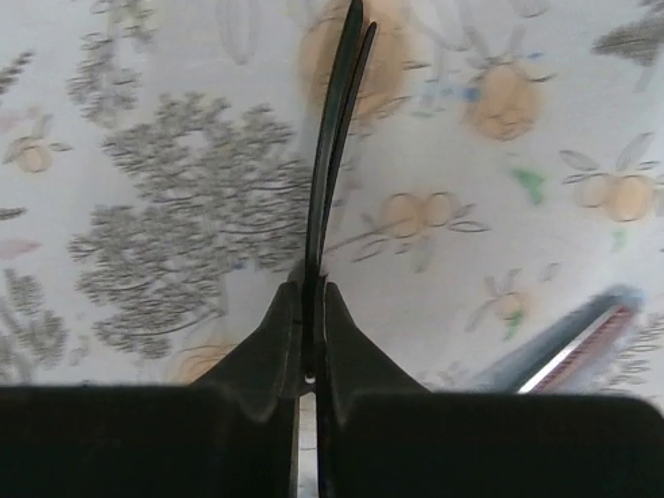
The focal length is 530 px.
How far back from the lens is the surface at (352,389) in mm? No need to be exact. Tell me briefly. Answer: Maybe 78 mm.
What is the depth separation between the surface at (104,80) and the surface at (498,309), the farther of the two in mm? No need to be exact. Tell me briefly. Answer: Around 21 mm deeper.
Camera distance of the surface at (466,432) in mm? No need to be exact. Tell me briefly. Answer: Approximately 33 mm.
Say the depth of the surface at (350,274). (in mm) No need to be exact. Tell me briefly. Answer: Close to 152 mm.
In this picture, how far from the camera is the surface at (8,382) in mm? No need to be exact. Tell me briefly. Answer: Close to 165 mm.
